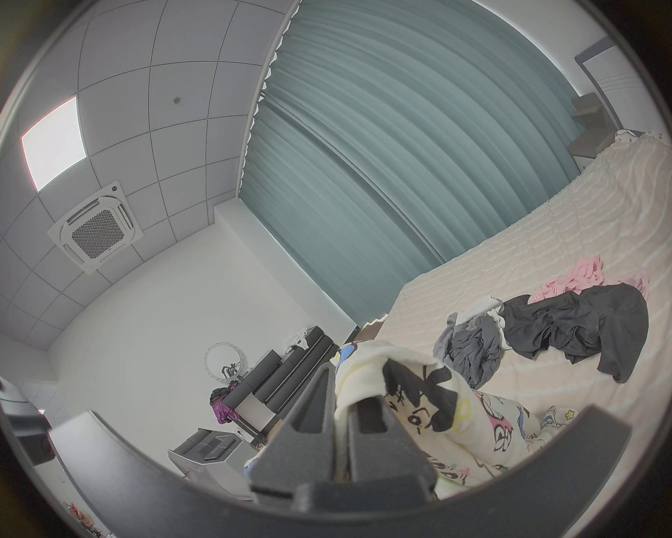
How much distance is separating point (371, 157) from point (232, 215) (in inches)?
89.07

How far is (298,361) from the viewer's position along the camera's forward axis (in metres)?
2.113

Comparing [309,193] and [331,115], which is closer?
[331,115]

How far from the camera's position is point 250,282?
2553 mm

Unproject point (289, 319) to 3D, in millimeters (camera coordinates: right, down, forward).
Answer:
(-681, 732, 2573)

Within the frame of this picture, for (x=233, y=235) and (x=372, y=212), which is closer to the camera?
(x=372, y=212)

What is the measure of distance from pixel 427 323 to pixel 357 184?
4.146 ft

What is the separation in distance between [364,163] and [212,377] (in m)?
2.882

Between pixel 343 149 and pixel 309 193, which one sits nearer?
pixel 343 149

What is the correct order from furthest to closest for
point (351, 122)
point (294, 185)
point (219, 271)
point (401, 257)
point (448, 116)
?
point (219, 271) → point (294, 185) → point (401, 257) → point (351, 122) → point (448, 116)

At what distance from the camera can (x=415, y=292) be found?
1224 millimetres

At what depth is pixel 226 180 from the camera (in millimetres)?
2251

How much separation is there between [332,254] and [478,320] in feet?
6.035

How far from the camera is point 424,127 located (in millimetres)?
972

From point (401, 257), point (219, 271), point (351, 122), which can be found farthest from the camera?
point (219, 271)

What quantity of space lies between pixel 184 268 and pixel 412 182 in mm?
3042

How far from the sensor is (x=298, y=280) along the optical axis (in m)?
2.584

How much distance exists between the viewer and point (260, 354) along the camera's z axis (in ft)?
7.254

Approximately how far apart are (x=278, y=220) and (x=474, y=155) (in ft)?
7.526

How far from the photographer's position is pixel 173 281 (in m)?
2.045

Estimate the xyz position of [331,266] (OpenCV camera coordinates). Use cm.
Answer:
(-5.4, -3.5, 232.3)

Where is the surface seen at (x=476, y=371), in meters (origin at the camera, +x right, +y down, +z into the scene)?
(0.379, 0.274, 0.370)

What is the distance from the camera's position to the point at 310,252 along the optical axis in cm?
239.7
